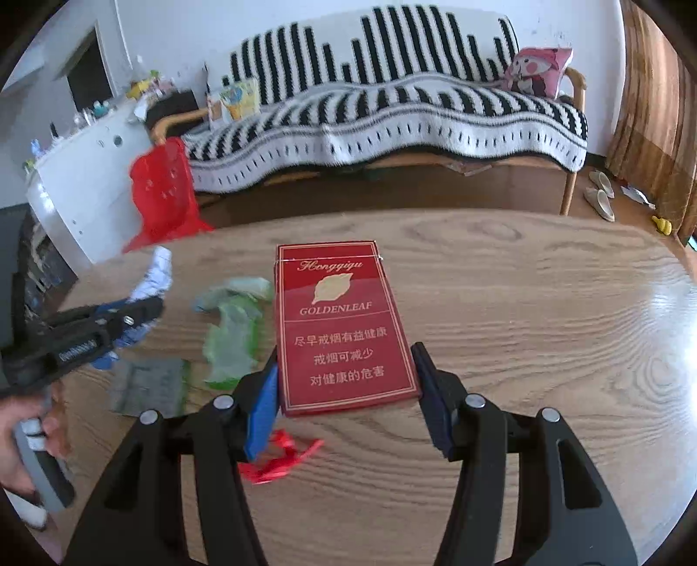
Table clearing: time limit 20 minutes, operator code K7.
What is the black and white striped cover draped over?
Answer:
A wooden-framed sofa
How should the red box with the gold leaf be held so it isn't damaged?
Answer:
Grip it lightly by its sides so the thin card doesn't get crushed.
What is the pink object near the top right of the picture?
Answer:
A cushion
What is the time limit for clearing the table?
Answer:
20 minutes
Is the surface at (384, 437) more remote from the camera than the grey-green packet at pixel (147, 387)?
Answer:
no
